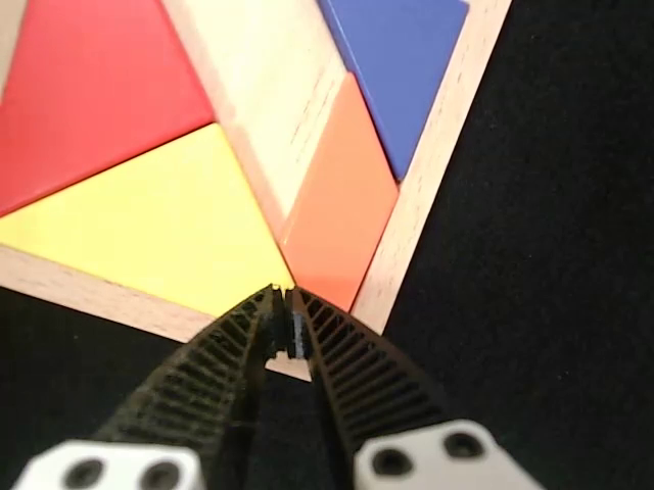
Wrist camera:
Query: What is the distance between the camera and pixel (43, 155)?
(A) 23.6 cm (B) 6.5 cm (C) 12.4 cm
Result: C
Query: What's the z-distance of pixel (89, 315) from the camera?
(A) 6.2 cm (B) 1.4 cm (C) 13.4 cm (D) 2.9 cm
Result: C
Query: Estimate the true distance between pixel (458, 164) and pixel (554, 254).
(A) 2.6 cm (B) 4.1 cm
Result: B
Query: How far is pixel (89, 315) from pixel (263, 32)?
(A) 14.6 cm (B) 22.7 cm (C) 9.4 cm (D) 35.4 cm
Result: C
Query: Estimate how far from the lens pixel (556, 291) is.
(A) 30.0 cm (B) 6.9 cm (C) 14.4 cm
Result: C
Query: i need the depth for pixel (458, 164)
(A) 21.2 cm (B) 32.9 cm (C) 13.6 cm
Result: C
Query: What's the camera depth reading for pixel (442, 227)?
(A) 13.8 cm (B) 5.0 cm (C) 8.3 cm (D) 23.0 cm
Result: A
Query: Need depth of pixel (263, 32) from the camera.
(A) 18.7 cm (B) 12.6 cm (C) 27.8 cm (D) 41.2 cm
Result: B
